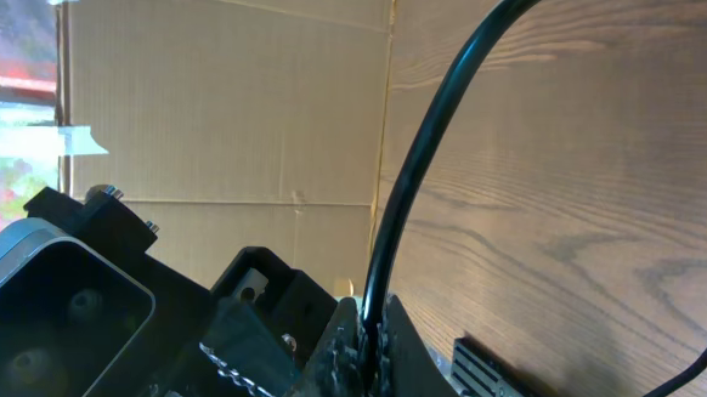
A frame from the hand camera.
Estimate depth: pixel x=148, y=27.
0.700 metres from the camera.
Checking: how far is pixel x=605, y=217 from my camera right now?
Looks like 0.384 metres.
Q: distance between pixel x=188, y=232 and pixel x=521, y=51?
Best guess: 0.655 metres.
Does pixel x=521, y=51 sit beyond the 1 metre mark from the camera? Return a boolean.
False
